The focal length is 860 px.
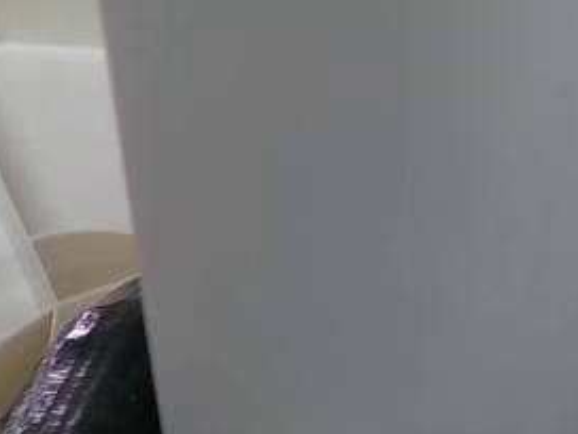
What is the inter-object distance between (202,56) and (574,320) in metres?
0.03

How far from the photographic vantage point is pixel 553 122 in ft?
0.18

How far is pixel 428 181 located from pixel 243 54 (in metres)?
0.01

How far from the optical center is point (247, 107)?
0.06 meters

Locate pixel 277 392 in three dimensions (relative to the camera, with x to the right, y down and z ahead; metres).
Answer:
(-0.001, 0.012, 0.058)

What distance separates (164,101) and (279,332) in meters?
0.02

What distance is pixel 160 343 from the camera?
0.06m

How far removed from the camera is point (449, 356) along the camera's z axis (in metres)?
0.06

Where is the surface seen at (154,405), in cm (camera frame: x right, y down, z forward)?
(-1.0, 1.4, 6.6)

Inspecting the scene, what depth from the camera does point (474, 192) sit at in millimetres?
54

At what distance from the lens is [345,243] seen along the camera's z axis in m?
0.06

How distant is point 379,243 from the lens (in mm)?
55

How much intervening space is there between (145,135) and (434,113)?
1.9 cm

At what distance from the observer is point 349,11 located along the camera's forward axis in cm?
5.2

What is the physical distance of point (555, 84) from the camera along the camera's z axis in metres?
0.05

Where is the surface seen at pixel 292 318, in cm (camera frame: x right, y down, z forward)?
(0.0, 0.7, 5.7)
